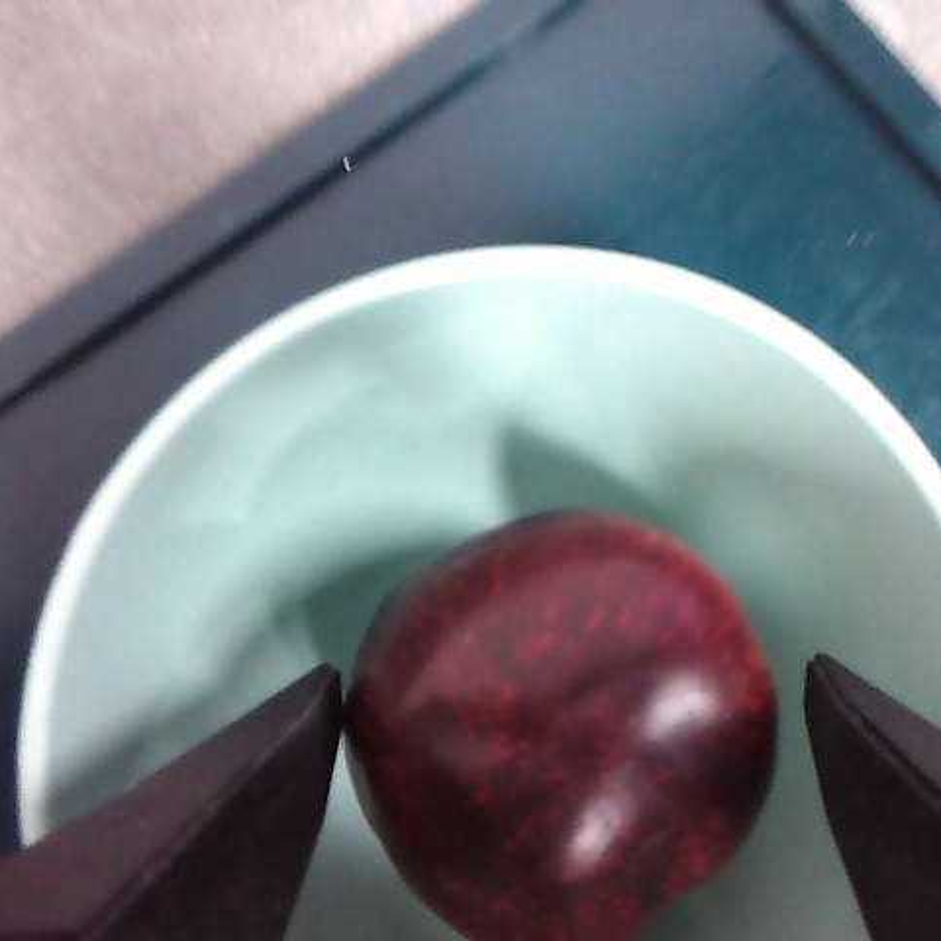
**Question:** Distance of the plum from the gripper fingertips?
(A) 1.4 cm
(B) 2.9 cm
(C) 12.6 cm
(D) 6.0 cm
**Answer:** (B) 2.9 cm

